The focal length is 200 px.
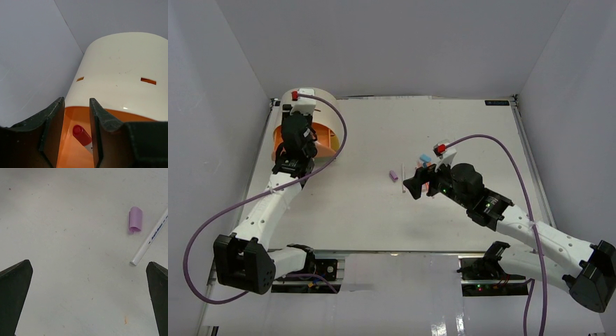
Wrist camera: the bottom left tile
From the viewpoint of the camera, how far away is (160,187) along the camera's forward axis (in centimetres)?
35.6

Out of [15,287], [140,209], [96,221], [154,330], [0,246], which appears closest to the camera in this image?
[15,287]

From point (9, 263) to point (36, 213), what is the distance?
11.8 centimetres

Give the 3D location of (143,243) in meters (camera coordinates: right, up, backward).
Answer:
(0.100, 0.014, -0.332)

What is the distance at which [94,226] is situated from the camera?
14.99 inches

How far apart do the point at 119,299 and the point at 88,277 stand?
0.07 metres

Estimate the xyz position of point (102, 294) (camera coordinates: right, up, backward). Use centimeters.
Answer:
(3.1, -6.9, -33.6)

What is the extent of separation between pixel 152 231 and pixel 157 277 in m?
0.22

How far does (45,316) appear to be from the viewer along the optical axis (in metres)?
0.36

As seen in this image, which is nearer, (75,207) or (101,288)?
(101,288)

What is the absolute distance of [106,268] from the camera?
1.140 feet

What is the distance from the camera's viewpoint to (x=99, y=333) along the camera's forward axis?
320 mm

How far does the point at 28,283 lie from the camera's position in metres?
0.15

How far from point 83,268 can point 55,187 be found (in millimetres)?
199

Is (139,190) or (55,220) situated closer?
(139,190)

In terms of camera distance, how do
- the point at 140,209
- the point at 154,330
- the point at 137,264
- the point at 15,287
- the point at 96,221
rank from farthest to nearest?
the point at 96,221 → the point at 140,209 → the point at 137,264 → the point at 154,330 → the point at 15,287

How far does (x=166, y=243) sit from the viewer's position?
32.2cm

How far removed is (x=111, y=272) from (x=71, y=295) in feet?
0.26

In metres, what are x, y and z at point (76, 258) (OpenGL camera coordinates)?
(-0.013, -0.013, -0.373)

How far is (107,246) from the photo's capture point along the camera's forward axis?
1.178ft

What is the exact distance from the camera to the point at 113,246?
355 mm

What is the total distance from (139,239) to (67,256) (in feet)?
0.44

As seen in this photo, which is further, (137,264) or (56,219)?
(56,219)
